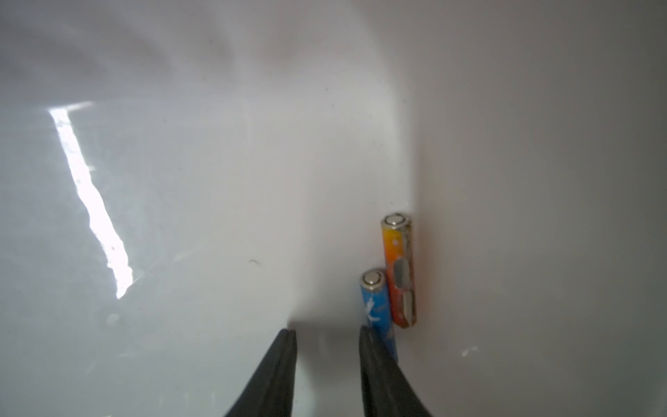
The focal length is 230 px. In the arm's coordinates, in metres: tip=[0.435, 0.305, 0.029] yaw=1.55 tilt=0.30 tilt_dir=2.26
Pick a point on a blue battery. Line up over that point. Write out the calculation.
Blue battery: at (373, 280)
Going straight down, the gripper lands at: (327, 330)
Error right in the picture ≈ 0.017 m
Error up in the picture ≈ 0.024 m
Picture right, in the arm's axes = (cos(yaw), sin(yaw)) = (cos(1.55), sin(1.55)) = (0.021, 1.000)
Picture up, in the arm's axes = (-sin(yaw), cos(yaw)) = (-1.000, 0.021)
Move = error right × picture right + error up × picture up = 0.017 × (0.021, 1.000) + 0.024 × (-1.000, 0.021) = (-0.024, 0.018) m
Goal = tip + move = (0.435, 0.305) + (-0.024, 0.018) = (0.411, 0.323) m
Distance to move = √((-0.024)² + 0.018²) = 0.030 m
Already lined up (within 0.02 m)? 0.030 ≥ 0.02, so no
